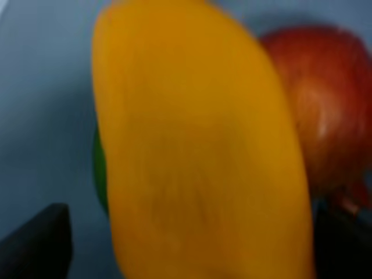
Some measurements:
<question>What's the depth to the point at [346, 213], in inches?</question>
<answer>~4.2 inches.</answer>
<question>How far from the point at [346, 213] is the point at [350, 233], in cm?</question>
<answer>~0.8 centimeters.</answer>
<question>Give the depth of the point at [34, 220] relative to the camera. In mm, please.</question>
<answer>~102 millimeters.</answer>
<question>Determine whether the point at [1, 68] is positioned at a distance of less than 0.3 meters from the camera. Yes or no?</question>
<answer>Yes.</answer>
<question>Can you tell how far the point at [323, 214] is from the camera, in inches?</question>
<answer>~4.6 inches.</answer>
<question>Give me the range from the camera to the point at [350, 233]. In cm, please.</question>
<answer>~10.1 centimeters.</answer>
